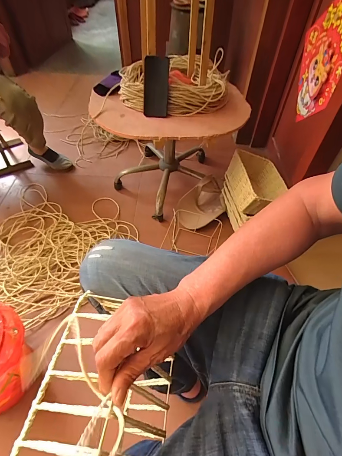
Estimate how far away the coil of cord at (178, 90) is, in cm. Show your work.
Edge pixels: (118, 92), (228, 74)
Physical size ≈ 37.8 cm
Apparent size = √((228 - 118)² + (92 - 74)²) = 111 px
Focal length ≈ 260 px
Distance from the camera = focal length × physical size / apparent size = 260 × 37.8 / 111 = 88.5 cm
